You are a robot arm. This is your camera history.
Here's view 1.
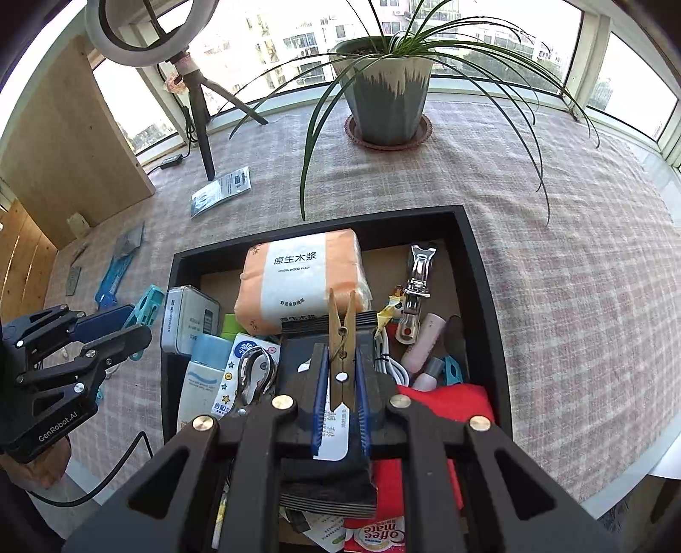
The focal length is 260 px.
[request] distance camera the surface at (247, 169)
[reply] Approx. 13.4 inches.
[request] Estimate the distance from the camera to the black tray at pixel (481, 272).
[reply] Approx. 7.6 inches.
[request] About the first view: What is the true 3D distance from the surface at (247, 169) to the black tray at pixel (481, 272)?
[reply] Approx. 13.2 inches.
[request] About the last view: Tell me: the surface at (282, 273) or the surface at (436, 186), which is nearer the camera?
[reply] The surface at (282, 273).
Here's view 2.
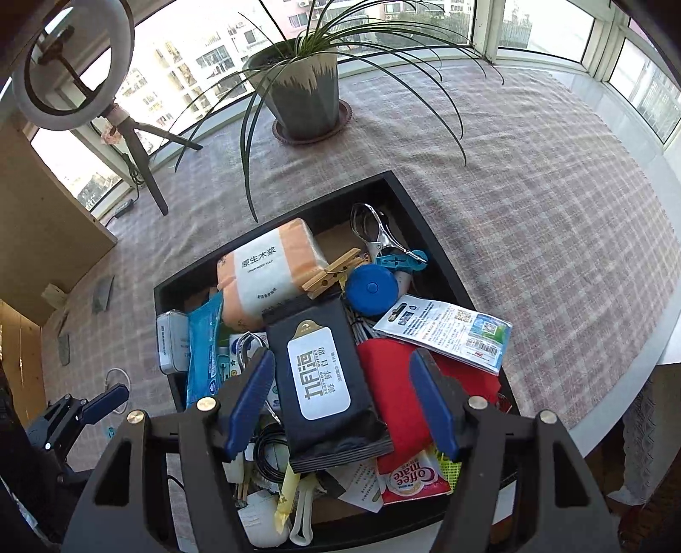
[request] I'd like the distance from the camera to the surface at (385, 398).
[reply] Approx. 6.5 inches.
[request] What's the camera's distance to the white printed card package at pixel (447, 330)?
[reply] Approx. 7.2 inches.
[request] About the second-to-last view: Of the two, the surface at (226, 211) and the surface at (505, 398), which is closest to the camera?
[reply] The surface at (505, 398).
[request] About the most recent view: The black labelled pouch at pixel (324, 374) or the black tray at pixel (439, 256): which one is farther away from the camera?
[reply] The black tray.
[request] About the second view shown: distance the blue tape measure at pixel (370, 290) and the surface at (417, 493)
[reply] Approx. 7.2 inches.
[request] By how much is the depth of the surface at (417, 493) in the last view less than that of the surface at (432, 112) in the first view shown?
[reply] 7.3 inches.
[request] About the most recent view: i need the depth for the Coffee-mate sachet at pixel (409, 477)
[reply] Approx. 6.5 inches.
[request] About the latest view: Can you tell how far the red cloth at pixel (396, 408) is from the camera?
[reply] Approx. 6.2 inches.
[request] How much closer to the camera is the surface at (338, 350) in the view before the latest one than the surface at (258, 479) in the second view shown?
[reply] 2.8 inches.
